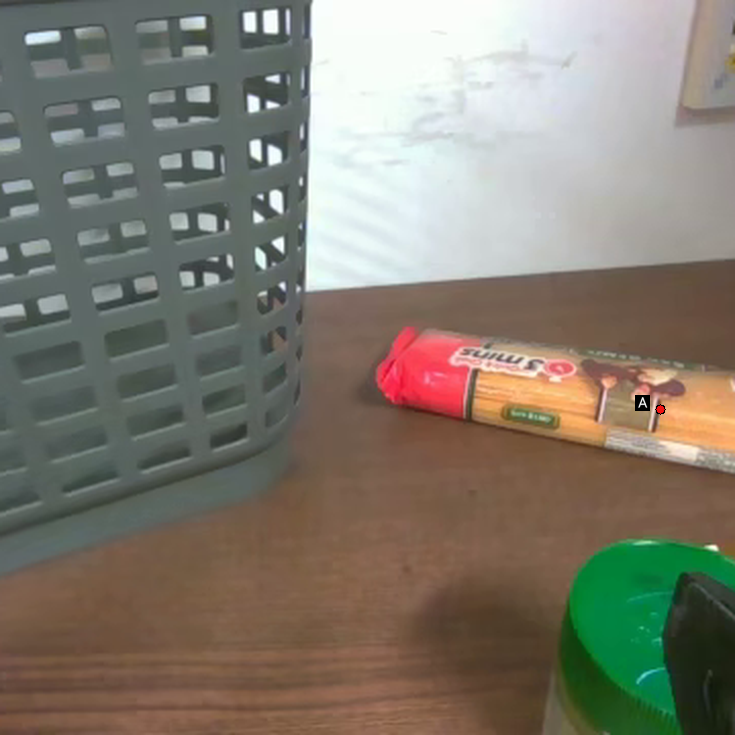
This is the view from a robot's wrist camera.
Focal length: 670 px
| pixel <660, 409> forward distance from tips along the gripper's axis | 25.7 cm |
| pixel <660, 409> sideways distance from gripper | right by 18.5 cm |
